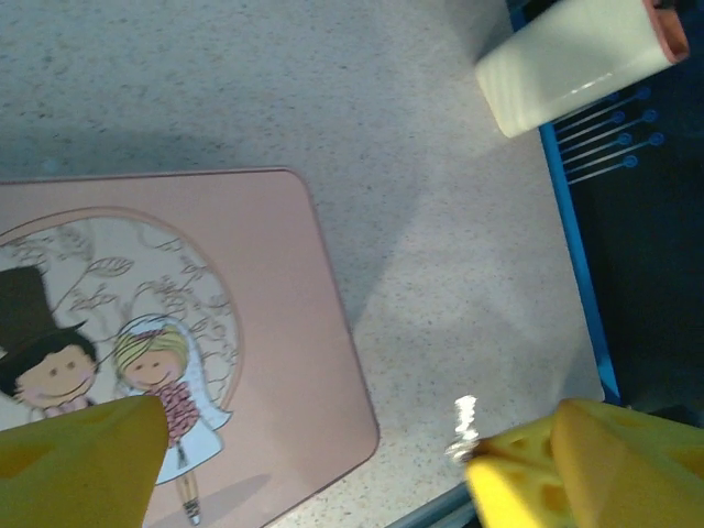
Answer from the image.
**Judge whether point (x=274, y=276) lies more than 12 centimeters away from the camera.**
yep

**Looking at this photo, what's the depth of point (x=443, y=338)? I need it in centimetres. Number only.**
43.2

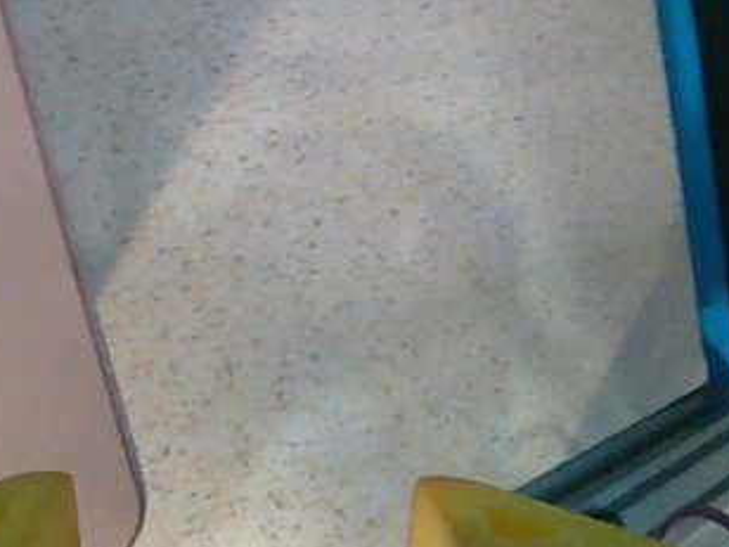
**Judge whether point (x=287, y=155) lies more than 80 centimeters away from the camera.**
nope

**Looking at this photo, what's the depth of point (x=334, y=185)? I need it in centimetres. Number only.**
40.9

